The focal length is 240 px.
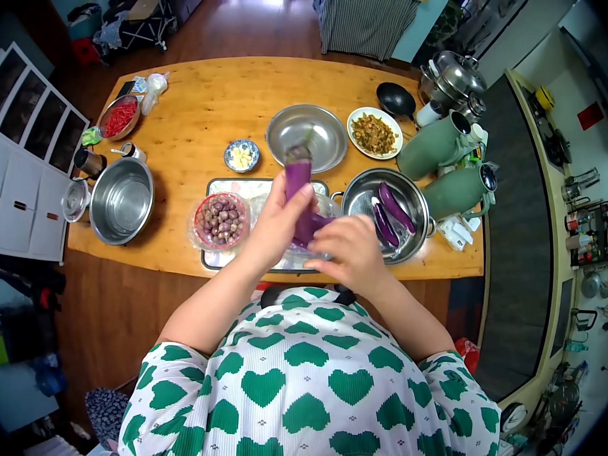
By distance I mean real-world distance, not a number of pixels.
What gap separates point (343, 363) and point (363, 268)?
0.435 ft

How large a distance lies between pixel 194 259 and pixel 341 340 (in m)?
0.571

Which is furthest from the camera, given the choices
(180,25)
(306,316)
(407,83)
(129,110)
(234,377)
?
(180,25)

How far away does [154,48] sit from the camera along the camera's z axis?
5.221 ft

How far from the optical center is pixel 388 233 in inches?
28.42

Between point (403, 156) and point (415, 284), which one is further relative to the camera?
point (415, 284)

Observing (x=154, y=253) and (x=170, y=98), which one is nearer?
(x=154, y=253)

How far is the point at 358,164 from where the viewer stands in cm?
78.0

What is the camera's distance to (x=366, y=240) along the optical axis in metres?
0.320

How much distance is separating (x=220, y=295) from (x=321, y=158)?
589 millimetres

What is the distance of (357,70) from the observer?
87.1 centimetres

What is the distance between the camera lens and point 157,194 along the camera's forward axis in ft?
2.347

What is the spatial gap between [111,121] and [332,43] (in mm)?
1950

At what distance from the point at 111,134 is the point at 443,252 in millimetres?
1424

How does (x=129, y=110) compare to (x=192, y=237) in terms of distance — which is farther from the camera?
(x=129, y=110)

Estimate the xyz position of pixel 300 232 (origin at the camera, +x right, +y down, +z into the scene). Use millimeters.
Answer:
(-6, 7, 362)

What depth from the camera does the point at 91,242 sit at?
0.582m

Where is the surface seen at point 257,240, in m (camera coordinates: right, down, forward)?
(-0.061, 0.017, 0.302)

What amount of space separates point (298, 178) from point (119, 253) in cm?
75.0

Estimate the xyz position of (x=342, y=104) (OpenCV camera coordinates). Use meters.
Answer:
(0.154, -0.482, 0.820)

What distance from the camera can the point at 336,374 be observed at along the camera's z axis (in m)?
0.224

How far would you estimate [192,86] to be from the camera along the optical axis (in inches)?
31.12

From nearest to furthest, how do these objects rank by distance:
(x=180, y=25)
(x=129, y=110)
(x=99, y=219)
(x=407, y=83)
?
1. (x=99, y=219)
2. (x=129, y=110)
3. (x=407, y=83)
4. (x=180, y=25)
